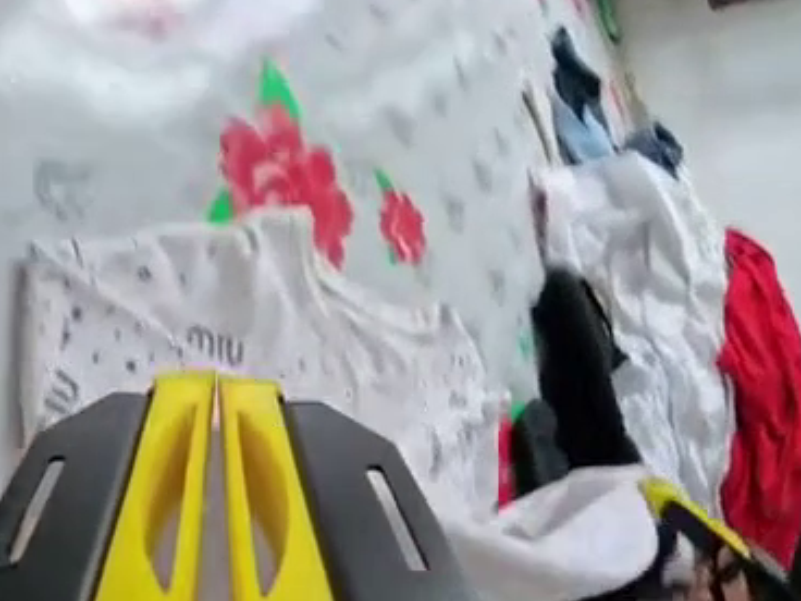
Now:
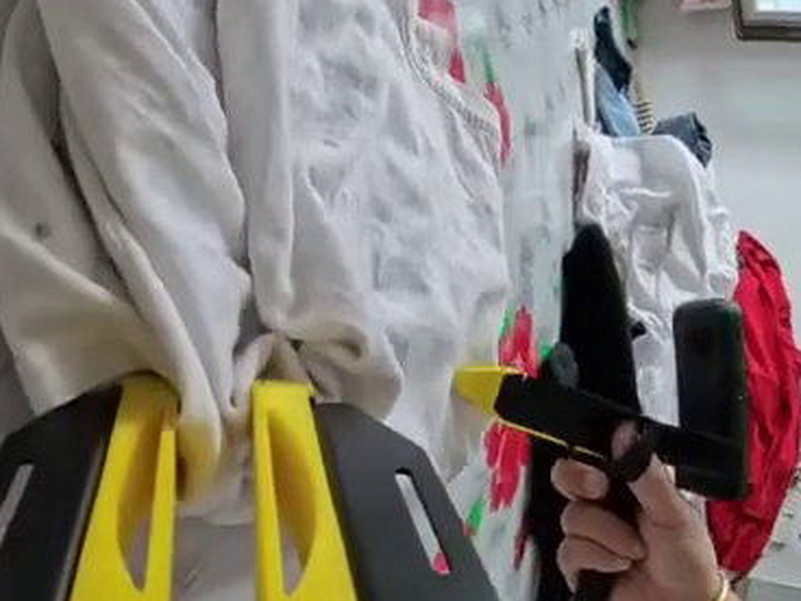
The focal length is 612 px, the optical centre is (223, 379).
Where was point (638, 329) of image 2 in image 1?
[619, 360]
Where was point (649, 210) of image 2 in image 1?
[621, 233]
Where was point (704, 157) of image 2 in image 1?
[673, 163]
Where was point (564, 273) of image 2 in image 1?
[535, 324]
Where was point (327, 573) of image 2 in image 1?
moved
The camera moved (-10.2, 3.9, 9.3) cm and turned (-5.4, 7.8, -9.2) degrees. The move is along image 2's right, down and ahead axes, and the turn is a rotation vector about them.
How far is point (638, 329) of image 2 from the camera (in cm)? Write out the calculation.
In image 1: (619, 360)
Lens distortion: too large to triangulate
Estimated depth ≈ 66.8 cm
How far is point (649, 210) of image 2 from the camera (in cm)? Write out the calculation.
In image 1: (621, 233)
Lens distortion: too large to triangulate
Estimated depth ≈ 72.8 cm
